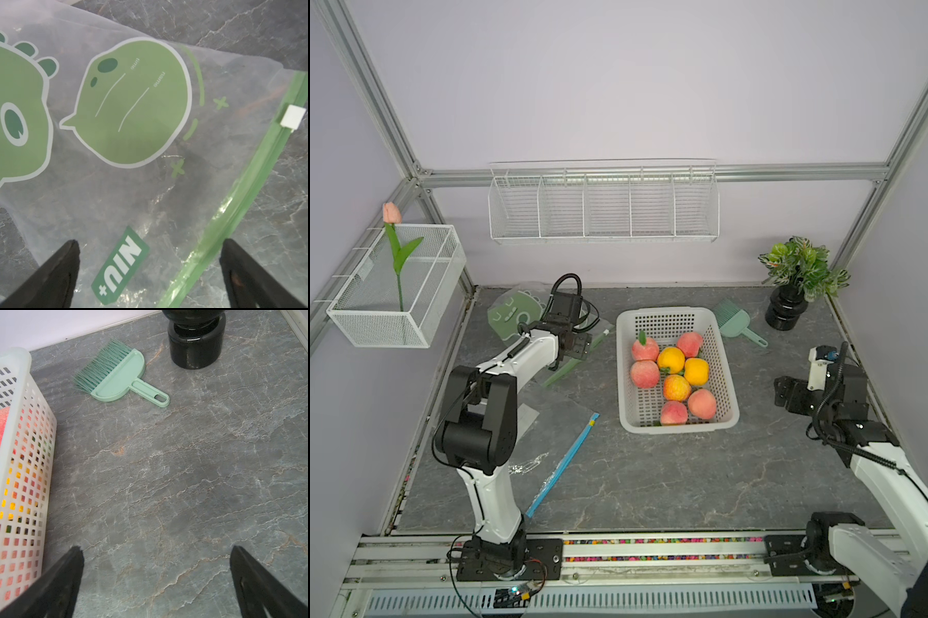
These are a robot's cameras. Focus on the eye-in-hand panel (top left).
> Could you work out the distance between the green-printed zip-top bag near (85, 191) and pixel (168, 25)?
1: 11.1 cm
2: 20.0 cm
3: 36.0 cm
2
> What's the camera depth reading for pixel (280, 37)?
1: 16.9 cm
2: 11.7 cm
1
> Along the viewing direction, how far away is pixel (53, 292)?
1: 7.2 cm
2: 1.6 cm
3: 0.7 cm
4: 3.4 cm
1
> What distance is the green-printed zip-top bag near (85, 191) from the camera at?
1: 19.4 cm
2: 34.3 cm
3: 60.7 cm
1
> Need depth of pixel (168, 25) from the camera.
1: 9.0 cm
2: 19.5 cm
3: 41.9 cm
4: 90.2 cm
2
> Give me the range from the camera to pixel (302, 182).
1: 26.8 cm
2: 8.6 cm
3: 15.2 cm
3
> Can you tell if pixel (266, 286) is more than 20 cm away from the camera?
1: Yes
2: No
2
